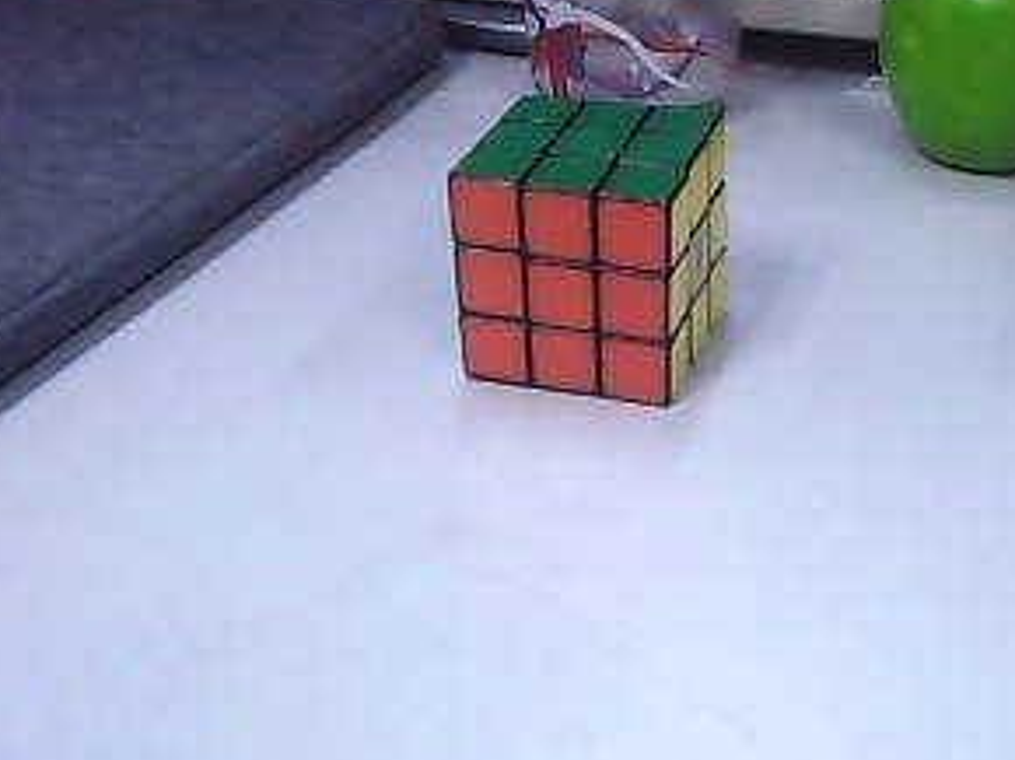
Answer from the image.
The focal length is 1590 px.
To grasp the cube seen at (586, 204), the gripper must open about 7 centimetres.
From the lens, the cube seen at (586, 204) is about 38 centimetres away.
